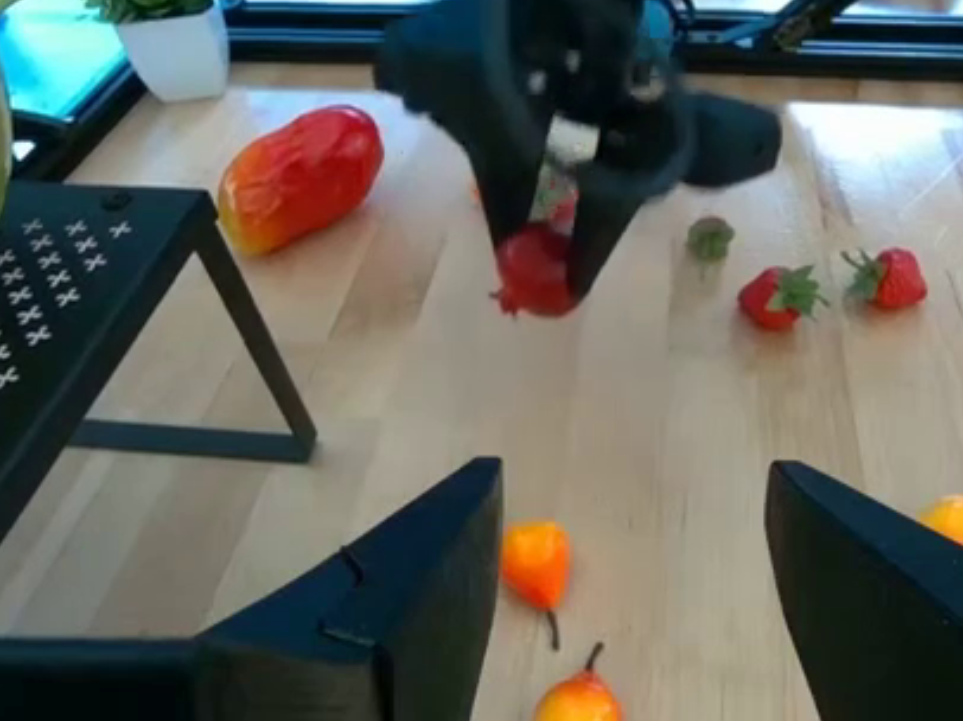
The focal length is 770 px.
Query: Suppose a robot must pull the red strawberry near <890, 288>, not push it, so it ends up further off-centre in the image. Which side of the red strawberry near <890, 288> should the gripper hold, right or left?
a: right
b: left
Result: a
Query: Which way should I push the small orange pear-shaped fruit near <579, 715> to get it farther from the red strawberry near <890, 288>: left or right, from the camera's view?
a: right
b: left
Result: b
